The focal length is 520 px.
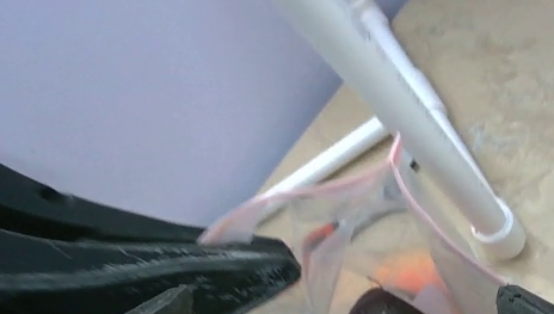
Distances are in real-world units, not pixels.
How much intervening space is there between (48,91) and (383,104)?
0.37 meters

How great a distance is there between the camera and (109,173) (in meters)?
0.58

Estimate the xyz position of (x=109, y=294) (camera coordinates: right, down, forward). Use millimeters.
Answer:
(-48, 40, 155)

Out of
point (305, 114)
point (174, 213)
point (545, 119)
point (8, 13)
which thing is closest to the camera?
point (545, 119)

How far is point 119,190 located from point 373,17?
0.36 m

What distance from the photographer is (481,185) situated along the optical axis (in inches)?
13.28

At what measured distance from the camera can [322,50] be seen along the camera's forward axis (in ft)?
0.82

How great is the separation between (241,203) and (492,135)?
1.083 ft

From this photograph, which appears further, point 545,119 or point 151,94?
point 151,94

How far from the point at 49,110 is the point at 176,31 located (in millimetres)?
145

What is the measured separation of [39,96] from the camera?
1.723ft

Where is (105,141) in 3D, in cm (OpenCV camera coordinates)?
(-17.4, -1.4, 56.9)

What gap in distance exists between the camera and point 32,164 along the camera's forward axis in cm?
54.0

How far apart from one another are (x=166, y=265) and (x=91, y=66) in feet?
1.38

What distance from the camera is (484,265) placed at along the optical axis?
0.40m

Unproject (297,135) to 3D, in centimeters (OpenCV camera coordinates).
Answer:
(2.9, -2.7, 68.5)

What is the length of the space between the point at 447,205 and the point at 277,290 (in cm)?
32.3

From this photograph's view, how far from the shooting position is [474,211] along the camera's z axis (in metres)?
0.35

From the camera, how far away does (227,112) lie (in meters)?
0.63

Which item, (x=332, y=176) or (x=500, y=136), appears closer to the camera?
(x=500, y=136)

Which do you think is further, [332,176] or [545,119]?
[332,176]

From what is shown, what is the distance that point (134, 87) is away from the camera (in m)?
0.57

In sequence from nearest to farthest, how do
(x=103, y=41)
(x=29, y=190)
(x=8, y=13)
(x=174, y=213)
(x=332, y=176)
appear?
(x=29, y=190) < (x=8, y=13) < (x=103, y=41) < (x=332, y=176) < (x=174, y=213)
